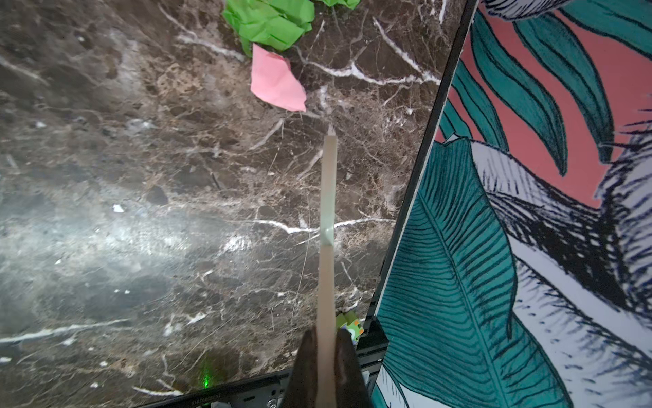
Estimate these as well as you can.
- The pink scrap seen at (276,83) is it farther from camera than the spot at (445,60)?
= No
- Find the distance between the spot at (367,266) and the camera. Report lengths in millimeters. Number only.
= 343
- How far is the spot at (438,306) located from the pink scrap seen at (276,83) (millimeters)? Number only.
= 356
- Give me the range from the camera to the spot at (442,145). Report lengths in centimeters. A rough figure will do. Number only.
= 36
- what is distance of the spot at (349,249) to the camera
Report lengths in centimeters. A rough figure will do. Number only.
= 32
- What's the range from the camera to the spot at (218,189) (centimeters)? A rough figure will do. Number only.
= 22
